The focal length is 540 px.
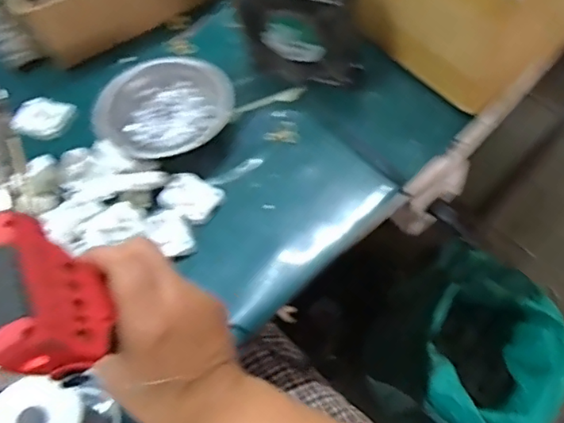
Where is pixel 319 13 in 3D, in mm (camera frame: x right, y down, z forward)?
(39, -197, 542)

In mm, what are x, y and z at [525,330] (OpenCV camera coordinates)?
(364, 180, 763)

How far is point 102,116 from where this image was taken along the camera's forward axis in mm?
602

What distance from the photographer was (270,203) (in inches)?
22.39

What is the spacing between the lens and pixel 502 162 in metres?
1.42

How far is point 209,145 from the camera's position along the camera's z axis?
586mm

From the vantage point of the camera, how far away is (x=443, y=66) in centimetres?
55.4

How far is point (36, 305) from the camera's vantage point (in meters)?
0.30

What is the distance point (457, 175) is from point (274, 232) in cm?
21.9

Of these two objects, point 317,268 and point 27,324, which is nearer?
point 27,324

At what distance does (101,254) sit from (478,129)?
0.41 metres

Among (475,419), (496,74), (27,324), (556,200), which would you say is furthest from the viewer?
(556,200)

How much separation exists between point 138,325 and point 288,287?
22.1 cm

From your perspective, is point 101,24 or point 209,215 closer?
point 209,215

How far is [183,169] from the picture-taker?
57.8 cm

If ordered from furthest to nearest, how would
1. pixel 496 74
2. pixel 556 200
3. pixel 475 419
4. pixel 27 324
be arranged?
pixel 556 200 → pixel 475 419 → pixel 496 74 → pixel 27 324

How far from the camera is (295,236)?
21.88 inches

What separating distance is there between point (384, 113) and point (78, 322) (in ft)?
1.26

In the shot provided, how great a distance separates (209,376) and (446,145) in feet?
1.17

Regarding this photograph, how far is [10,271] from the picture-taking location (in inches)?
12.22

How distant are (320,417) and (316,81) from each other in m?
0.38

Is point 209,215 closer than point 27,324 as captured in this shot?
No

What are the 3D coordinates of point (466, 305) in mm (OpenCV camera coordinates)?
(303, 155, 852)
